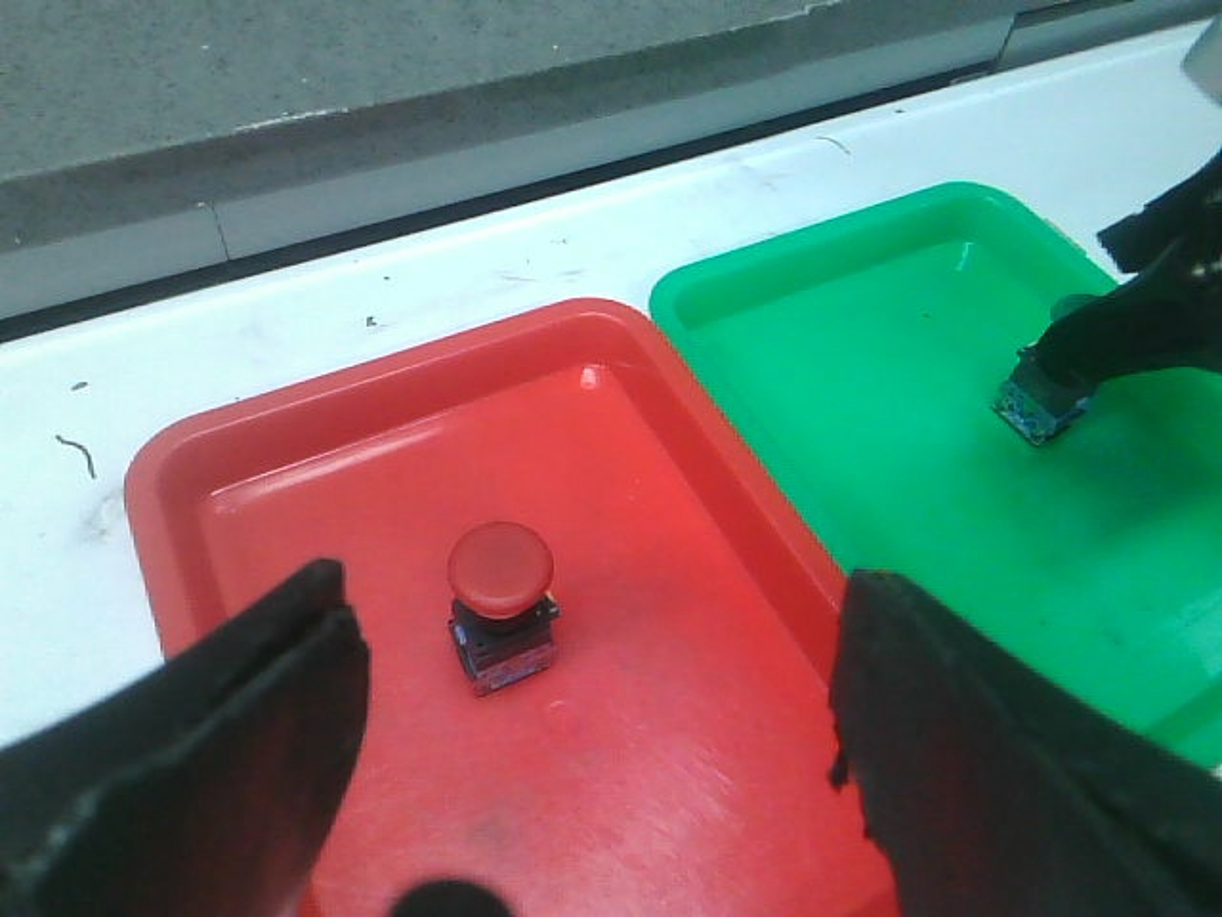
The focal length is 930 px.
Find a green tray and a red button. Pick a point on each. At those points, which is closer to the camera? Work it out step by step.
Green tray: at (854, 339), depth ≈ 53.4 cm
Red button: at (503, 564), depth ≈ 33.8 cm
Compare the depths: 33.8 < 53.4
Answer: red button
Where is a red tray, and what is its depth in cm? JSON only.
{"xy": [642, 778], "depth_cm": 36.8}
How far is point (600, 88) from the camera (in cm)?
54.9
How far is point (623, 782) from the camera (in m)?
0.37
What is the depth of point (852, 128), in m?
0.67
